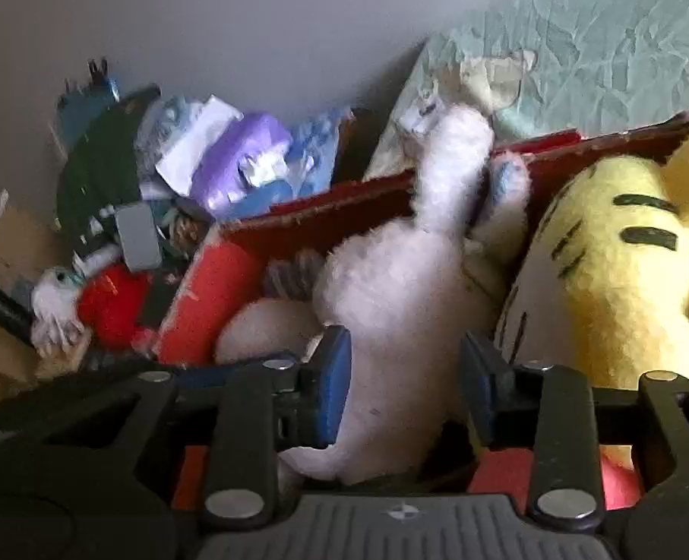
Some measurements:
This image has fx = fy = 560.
How much larger is the depth of the spot at pixel (80, 99) than that of the spot at pixel (192, 219)? In millimeters, please.
Approximately 240 mm.
Let me know the depth of the spot at pixel (492, 224). In millimeters, please.
Approximately 208 mm.
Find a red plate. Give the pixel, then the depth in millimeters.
Not in this picture.
